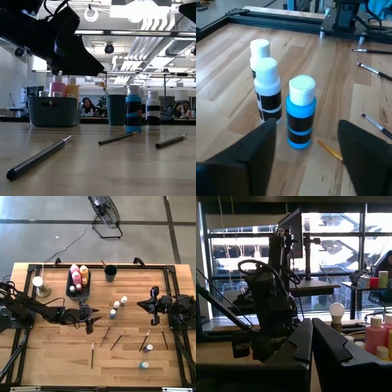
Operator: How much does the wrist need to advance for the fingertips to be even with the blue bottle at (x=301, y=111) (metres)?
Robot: 0.074
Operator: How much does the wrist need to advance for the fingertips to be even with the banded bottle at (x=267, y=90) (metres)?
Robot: 0.108
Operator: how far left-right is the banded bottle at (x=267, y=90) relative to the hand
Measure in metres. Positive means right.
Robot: -0.040
